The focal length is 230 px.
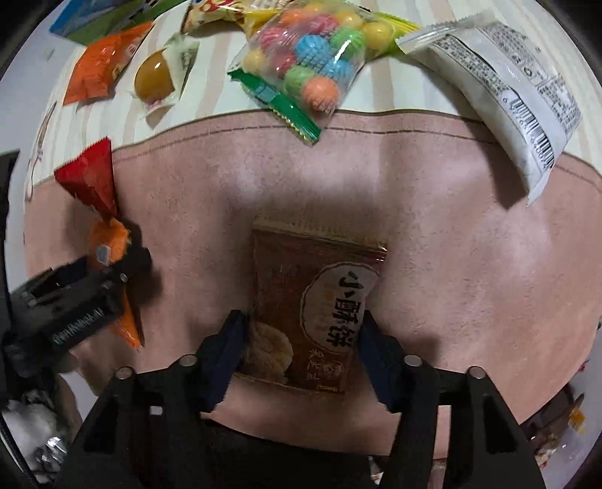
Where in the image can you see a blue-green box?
(94, 14)

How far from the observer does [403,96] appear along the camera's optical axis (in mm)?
94

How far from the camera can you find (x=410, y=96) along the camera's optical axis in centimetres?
9.2

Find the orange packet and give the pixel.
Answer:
(112,245)

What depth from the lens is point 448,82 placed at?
8.2cm

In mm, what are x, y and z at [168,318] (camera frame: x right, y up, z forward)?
(-105, -50, 159)

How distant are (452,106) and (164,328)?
0.251m

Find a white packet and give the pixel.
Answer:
[504,87]

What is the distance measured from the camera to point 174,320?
15.8 cm

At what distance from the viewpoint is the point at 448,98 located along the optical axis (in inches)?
3.34

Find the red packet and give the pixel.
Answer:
(90,176)

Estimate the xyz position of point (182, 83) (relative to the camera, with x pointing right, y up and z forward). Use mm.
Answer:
(-87, 127, 119)

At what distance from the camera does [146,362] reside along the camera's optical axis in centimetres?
16.9

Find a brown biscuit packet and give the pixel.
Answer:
[312, 301]

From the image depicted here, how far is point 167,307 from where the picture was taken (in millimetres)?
158

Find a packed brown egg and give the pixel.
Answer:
(158, 75)

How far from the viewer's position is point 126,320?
0.519 feet
